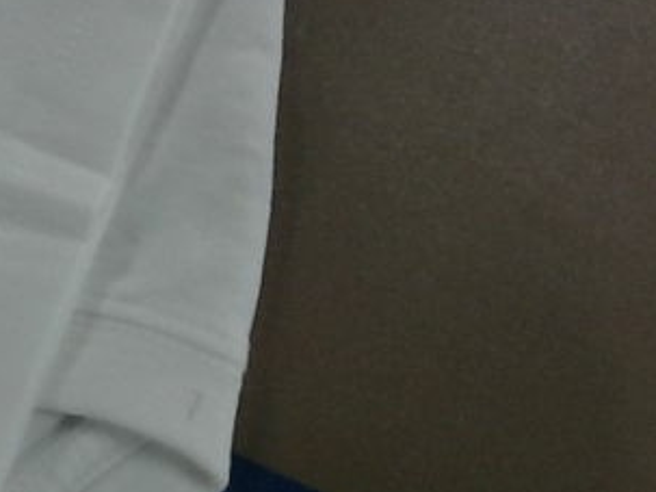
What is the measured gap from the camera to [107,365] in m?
0.191

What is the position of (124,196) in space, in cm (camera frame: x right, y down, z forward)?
(-4.1, -1.0, 19.9)

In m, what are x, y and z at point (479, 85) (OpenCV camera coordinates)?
(0.033, -0.034, 0.218)

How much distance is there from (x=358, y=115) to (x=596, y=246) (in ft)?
0.193

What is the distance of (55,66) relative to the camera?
20.0cm

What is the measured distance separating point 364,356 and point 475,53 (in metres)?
0.070

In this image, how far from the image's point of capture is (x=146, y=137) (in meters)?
0.202

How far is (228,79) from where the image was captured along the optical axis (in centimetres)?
20.5

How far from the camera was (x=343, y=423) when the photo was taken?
0.202 m

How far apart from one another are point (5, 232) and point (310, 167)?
6.2cm

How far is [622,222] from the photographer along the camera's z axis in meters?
0.220

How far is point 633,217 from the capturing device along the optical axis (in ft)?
0.724

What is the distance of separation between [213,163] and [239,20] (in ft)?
0.100

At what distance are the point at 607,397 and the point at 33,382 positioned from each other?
11.9 centimetres

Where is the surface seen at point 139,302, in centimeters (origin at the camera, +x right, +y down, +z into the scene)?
(-3.7, 1.1, 19.6)

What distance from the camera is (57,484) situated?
189mm

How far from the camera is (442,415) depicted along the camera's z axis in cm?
20.6

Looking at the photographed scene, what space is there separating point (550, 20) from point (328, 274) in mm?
76
